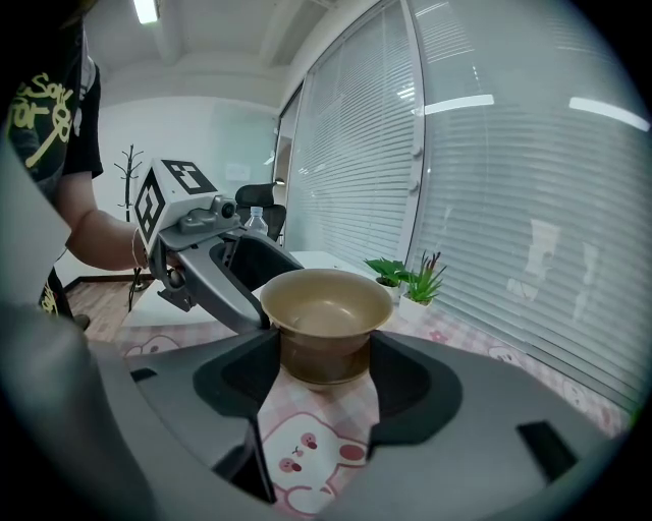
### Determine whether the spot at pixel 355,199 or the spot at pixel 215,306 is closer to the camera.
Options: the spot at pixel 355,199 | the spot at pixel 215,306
the spot at pixel 215,306

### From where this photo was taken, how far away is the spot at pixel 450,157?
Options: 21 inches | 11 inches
11 inches

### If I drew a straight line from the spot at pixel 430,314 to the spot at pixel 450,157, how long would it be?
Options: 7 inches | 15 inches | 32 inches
15 inches

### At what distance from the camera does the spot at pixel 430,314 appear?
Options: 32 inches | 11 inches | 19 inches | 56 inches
11 inches

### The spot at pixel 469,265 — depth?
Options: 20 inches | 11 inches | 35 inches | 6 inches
11 inches

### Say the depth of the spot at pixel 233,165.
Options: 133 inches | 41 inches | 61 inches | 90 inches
61 inches

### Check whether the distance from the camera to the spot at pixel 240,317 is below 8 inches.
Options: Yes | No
Yes

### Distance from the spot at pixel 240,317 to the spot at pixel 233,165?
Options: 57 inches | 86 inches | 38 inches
86 inches

